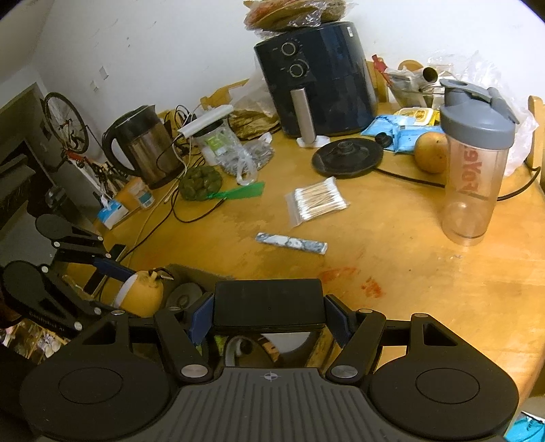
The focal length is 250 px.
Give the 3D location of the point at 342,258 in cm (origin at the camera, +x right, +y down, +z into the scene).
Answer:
(9.7, 2.7, 33.3)

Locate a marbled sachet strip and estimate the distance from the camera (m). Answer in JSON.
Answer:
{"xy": [291, 243], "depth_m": 0.372}

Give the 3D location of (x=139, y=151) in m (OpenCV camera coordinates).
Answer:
(-0.408, -0.270, 0.692)

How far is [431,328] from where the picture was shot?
73 mm

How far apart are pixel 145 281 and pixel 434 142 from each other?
0.454m

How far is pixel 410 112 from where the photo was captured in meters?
0.474

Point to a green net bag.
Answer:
(201, 179)

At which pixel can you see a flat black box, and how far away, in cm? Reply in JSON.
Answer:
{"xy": [269, 301], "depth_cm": 13.0}

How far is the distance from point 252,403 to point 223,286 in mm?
94

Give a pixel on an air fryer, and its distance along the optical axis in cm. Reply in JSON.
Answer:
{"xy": [320, 78], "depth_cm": 47.8}

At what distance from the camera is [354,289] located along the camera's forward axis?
0.295 meters

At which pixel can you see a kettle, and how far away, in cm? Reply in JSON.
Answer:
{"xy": [143, 146], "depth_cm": 68.9}

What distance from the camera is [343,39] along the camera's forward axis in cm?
41.7

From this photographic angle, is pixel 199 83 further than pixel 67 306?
Yes

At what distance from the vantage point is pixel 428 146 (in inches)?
13.59

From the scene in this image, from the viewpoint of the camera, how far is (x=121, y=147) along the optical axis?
0.675 metres

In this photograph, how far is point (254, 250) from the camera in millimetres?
405

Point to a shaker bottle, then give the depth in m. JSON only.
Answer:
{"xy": [473, 163], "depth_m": 0.190}

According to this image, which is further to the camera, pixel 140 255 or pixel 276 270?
pixel 140 255

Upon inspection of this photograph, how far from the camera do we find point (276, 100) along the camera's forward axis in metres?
0.583

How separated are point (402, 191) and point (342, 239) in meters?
0.141

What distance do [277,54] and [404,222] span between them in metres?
0.449

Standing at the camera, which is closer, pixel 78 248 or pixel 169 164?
pixel 78 248
